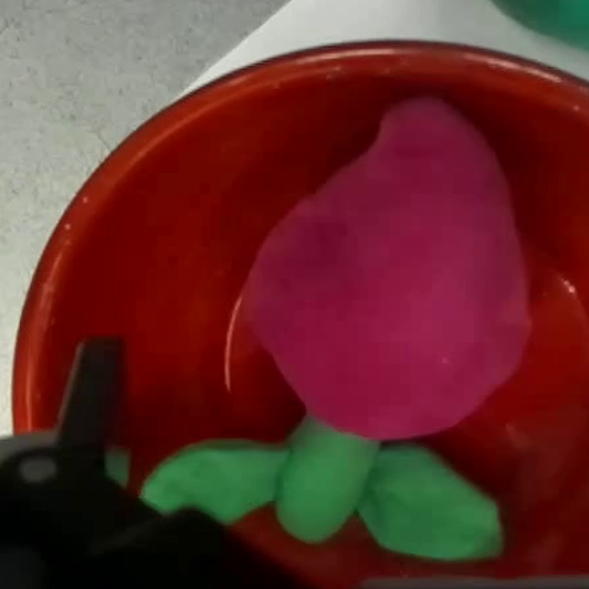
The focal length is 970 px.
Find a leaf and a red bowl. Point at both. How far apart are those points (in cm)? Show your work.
Leaf: at (215, 478), depth: about 24.1 cm
Red bowl: at (122, 243), depth: about 22.5 cm
Gap across the image: about 6.2 cm
Depth gap = 24.1 - 22.5 = 1.6 cm
Straight-line distance = sqrt(gap across the image^2 + depth gap^2) = sqrt(6.2^2 + 1.6^2) = 6.4 cm
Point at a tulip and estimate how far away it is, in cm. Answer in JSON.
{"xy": [391, 281], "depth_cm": 20.4}
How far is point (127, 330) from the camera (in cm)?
23.9
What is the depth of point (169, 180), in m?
0.217
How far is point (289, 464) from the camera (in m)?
0.243
